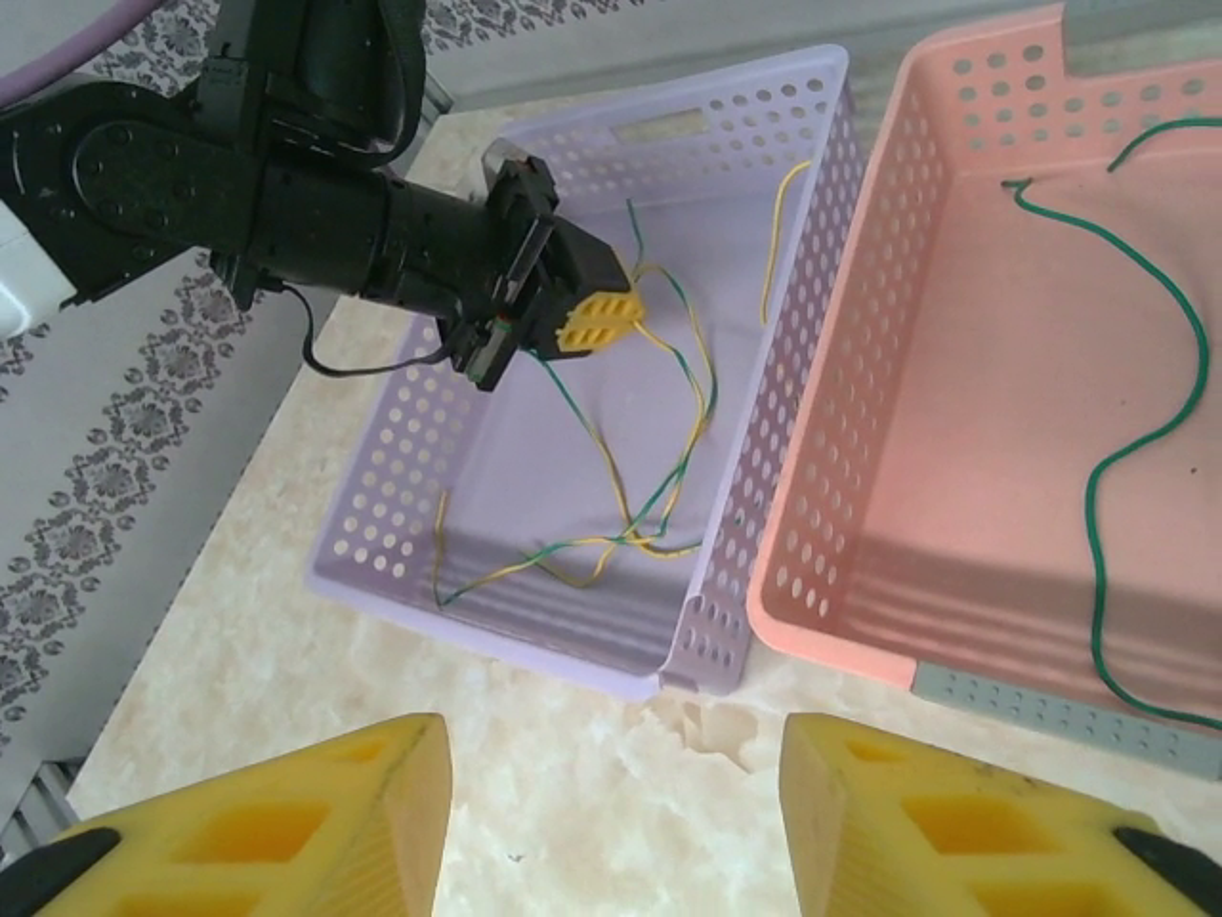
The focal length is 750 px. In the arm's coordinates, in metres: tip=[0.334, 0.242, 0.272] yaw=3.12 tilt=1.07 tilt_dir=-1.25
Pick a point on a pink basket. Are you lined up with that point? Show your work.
Pink basket: pixel (841, 478)
Going straight down, the gripper lands at: (965, 847)
Offset right in the picture ≈ -0.013 m
Offset up in the picture ≈ 0.145 m
Picture right, in the arm's axes = (cos(yaw), sin(yaw)) = (cos(3.12), sin(3.12)) = (-1.000, 0.022)
Picture up, in the arm's axes = (-sin(yaw), cos(yaw)) = (-0.022, -1.000)
Move = offset right × picture right + offset up × picture up = -0.013 × (-1.000, 0.022) + 0.145 × (-0.022, -1.000) = (0.010, -0.145) m
Target = tip + move = (0.334, 0.242) + (0.010, -0.145) = (0.344, 0.097) m
Distance to move = √(0.010² + (-0.145)²) = 0.145 m
Lined up (within 0.02 m)? 0.145 ≥ 0.02, so no
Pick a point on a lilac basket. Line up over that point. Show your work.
Lilac basket: pixel (382, 459)
Going straight down, the gripper lands at: (965, 847)
Offset right in the picture ≈ -0.280 m
Offset up in the picture ≈ 0.223 m
Picture right, in the arm's axes = (cos(yaw), sin(yaw)) = (cos(3.12), sin(3.12)) = (-1.000, 0.022)
Picture up, in the arm's axes = (-sin(yaw), cos(yaw)) = (-0.022, -1.000)
Move = offset right × picture right + offset up × picture up = -0.280 × (-1.000, 0.022) + 0.223 × (-0.022, -1.000) = (0.275, -0.229) m
Target = tip + move = (0.334, 0.242) + (0.275, -0.229) = (0.609, 0.013) m
Distance to move = √(0.275² + (-0.229)²) = 0.358 m
Already lined up (within 0.02 m)? 0.358 ≥ 0.02, so no
